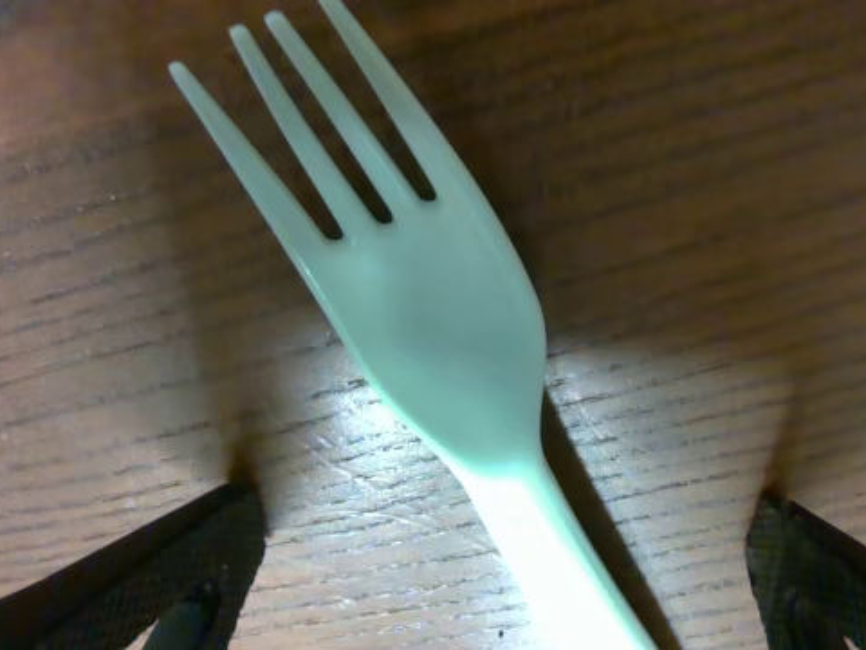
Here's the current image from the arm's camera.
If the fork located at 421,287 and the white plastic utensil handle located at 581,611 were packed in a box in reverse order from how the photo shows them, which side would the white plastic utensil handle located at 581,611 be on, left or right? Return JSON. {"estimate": "left"}
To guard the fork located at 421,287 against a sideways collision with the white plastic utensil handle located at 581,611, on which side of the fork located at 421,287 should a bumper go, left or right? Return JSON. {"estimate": "right"}
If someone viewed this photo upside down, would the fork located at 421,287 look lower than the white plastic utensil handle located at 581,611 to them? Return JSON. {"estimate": "yes"}
